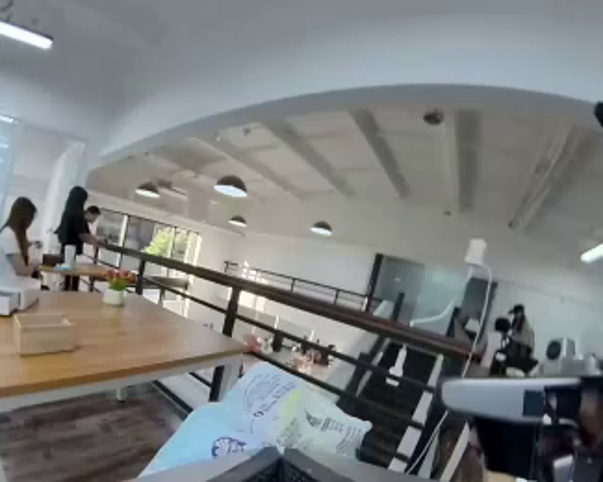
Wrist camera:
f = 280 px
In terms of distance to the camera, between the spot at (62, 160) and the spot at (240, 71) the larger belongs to the spot at (62, 160).
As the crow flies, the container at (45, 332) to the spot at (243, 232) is 7.99m.
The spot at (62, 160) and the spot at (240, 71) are 3.04m apart.
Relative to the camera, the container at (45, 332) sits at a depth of 0.55m.
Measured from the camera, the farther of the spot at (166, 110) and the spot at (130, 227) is the spot at (130, 227).
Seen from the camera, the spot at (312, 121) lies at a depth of 4.92m.
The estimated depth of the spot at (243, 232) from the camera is 8.45m.
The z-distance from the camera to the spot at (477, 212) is 5.96m.
